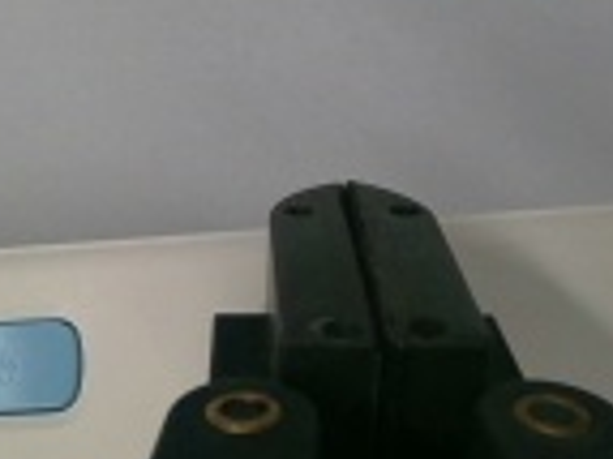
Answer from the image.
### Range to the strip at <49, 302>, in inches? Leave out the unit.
4

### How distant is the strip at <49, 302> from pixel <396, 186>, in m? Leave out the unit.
0.06

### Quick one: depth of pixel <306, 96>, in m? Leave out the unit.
0.15

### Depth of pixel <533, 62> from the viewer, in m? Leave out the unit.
0.14

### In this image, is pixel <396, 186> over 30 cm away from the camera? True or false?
False

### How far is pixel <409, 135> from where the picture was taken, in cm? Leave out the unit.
14

